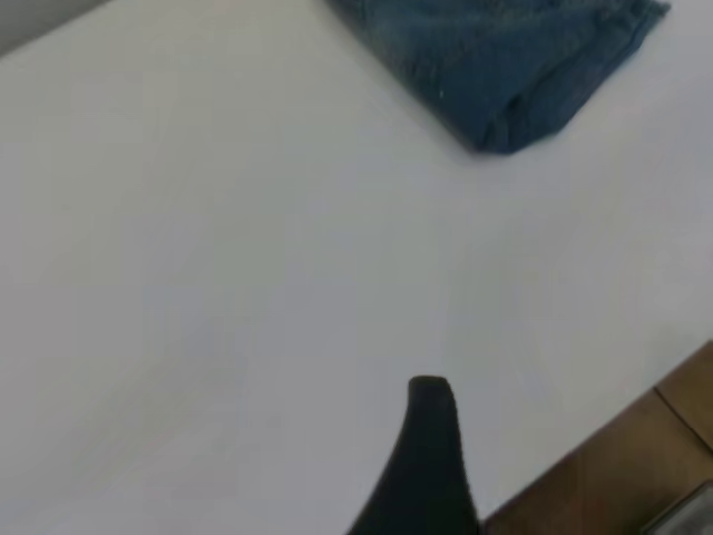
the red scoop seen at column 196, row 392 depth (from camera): Red scoop not visible
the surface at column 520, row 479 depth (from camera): 0.488 metres
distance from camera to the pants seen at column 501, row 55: 0.585 metres
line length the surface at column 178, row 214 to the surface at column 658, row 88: 0.440 metres
